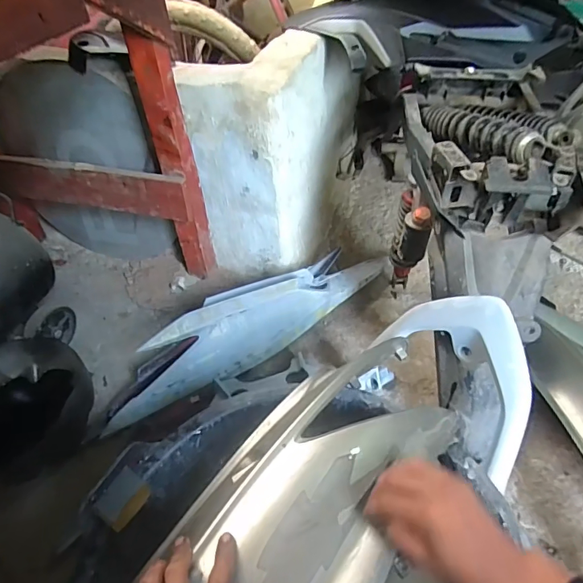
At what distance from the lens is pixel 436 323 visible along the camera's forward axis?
682 millimetres

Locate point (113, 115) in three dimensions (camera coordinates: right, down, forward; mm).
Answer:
(-349, -346, 878)

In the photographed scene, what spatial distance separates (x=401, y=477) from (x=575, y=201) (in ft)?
1.60

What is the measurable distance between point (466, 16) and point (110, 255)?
3.077 ft

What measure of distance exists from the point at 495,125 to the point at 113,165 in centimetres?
74.0

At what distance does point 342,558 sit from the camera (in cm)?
40.3

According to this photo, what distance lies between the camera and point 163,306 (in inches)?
40.38

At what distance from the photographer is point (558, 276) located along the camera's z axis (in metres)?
1.05

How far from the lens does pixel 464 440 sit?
2.443 ft

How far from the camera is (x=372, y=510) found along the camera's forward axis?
407 millimetres

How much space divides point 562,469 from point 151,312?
861 millimetres

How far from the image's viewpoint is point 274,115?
0.77 m

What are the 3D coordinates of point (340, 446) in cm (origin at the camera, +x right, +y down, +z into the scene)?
(5.2, 16.6, 47.8)

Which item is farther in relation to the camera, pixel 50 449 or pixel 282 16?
pixel 282 16

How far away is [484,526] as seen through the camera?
0.38m

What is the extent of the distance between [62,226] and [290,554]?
1011mm

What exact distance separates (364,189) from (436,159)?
0.65 metres

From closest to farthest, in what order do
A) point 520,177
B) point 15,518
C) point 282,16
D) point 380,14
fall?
point 520,177
point 15,518
point 380,14
point 282,16

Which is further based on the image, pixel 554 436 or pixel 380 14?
pixel 380 14

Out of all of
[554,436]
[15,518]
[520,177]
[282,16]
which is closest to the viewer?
[520,177]

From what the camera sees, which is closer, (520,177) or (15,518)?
(520,177)

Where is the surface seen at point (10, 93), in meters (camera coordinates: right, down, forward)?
(-0.571, -0.403, 0.910)

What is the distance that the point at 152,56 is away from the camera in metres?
0.69
